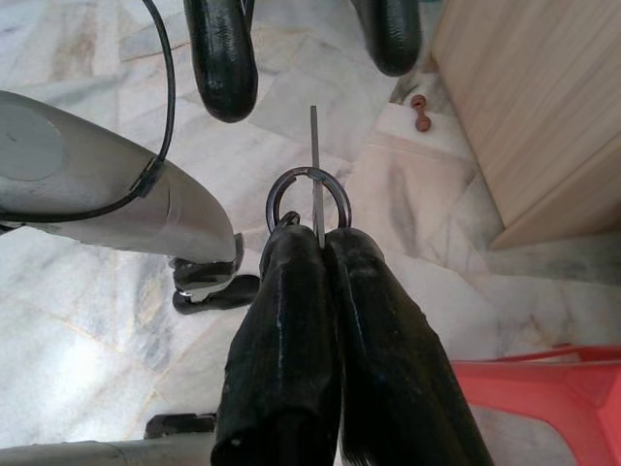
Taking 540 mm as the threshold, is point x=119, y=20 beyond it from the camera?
Yes.
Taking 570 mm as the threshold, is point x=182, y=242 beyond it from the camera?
No.
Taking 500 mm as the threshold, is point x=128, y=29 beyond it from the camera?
Yes.
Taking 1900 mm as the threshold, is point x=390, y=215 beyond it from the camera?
No.
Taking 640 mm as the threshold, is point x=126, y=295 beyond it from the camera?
Yes.
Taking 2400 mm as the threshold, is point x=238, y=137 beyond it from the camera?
No.
